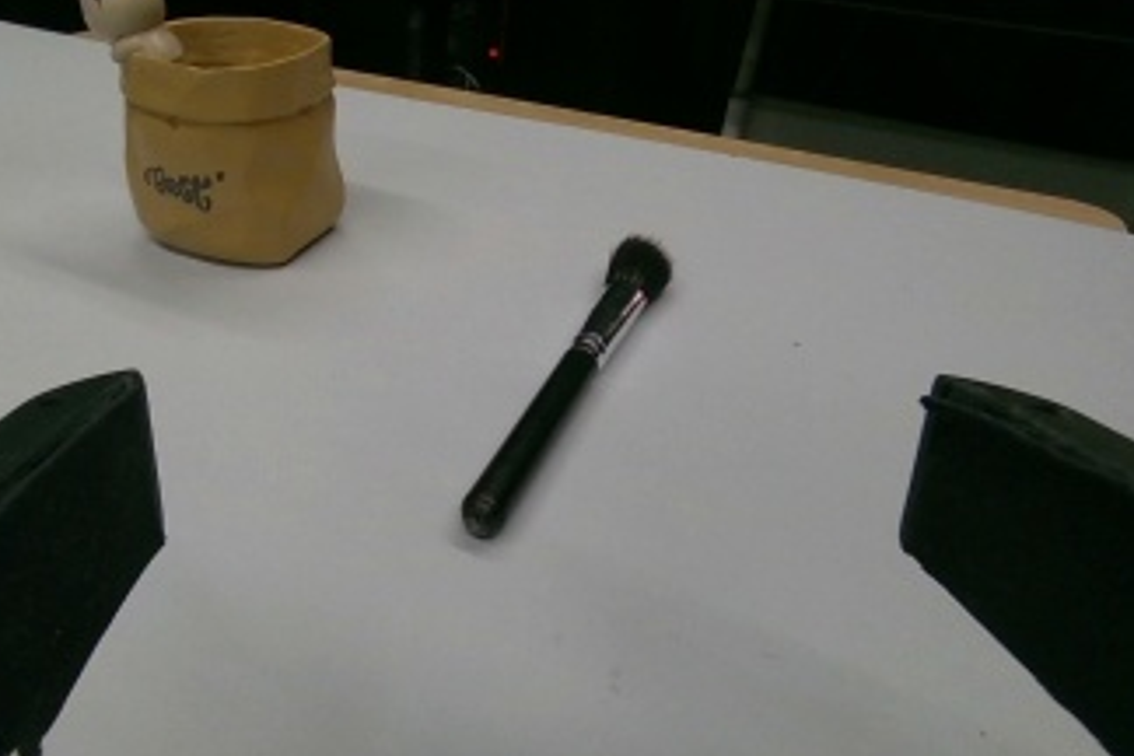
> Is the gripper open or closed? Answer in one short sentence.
The gripper is open.
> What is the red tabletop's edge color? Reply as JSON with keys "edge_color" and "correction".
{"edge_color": "light brown", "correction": "The tabletop is white or light grey, not red."}
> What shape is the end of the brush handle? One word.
Rounded
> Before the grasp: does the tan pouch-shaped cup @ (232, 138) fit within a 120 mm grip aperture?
yep
